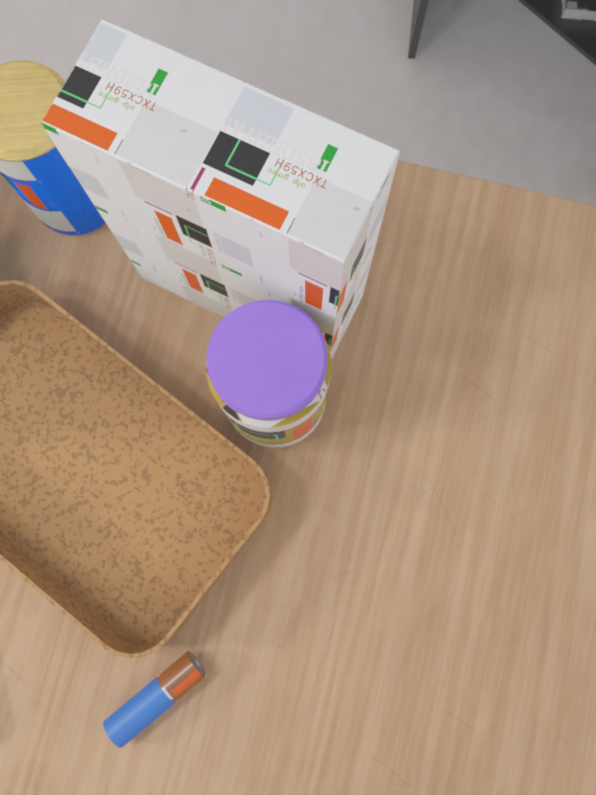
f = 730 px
Prompt: Which would the camera see as farther away: the can at [37, 151] or the tray at [111, 482]?
Response: the tray

Prompt: How far does the box at [222, 181] lie from the point of view of this shot?
Response: about 0.325 m

Prompt: For the spot at pixel [216, 99] and the jar at [269, 372], which is farther from the camera?
Response: the jar at [269, 372]

Prompt: What distance separates the spot at pixel [148, 397] from the camera?
Response: about 0.522 m

Prompt: Depth to the spot at pixel [111, 404], please.
Response: about 0.521 m

Prompt: Checking: how far is the spot at pixel [62, 442] from my camera right now?
Response: about 0.516 m

Prompt: Depth ordering question: the spot at pixel [129, 34] in front of the spot at pixel [514, 555] relative to the camera? (Y/N)
Response: Y

